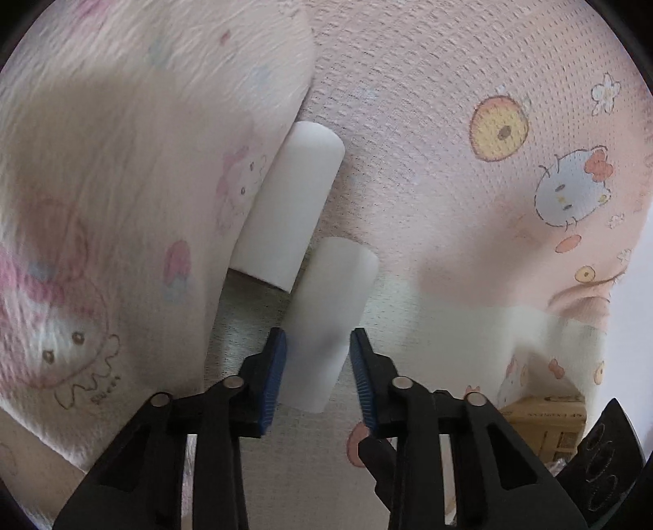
At which pixel can you see a pink sheet, and how far away, in centimetres? (Use 'not visible' if it's out of view.) (428, 122), 13.7 cm
